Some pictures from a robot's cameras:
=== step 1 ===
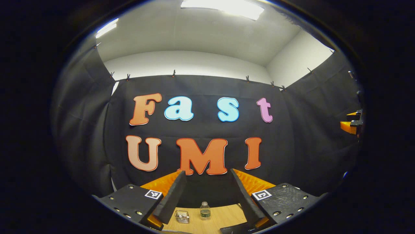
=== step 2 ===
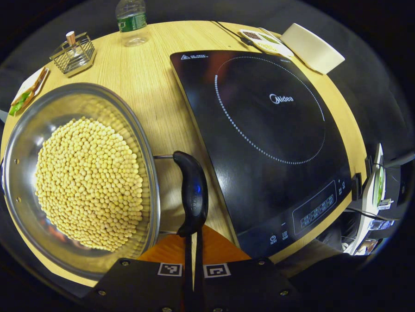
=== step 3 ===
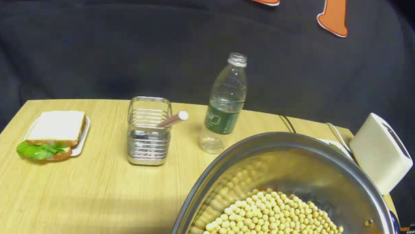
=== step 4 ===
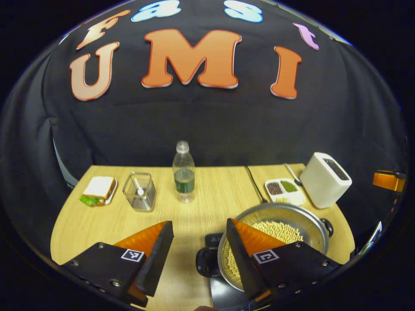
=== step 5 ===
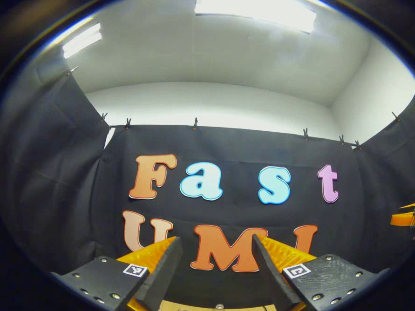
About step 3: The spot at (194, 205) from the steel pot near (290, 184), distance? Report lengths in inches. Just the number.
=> 5.9
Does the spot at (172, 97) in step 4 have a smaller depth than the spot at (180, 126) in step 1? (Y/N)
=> Y.
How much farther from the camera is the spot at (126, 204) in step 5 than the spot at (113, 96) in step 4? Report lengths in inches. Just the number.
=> 6.6
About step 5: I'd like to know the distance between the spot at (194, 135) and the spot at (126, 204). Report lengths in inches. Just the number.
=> 18.0
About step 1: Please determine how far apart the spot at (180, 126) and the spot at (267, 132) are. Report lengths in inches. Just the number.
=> 23.2
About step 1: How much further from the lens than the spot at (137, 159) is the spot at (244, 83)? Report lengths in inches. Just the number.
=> 8.4
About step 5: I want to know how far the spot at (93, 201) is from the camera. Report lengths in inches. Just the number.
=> 19.5
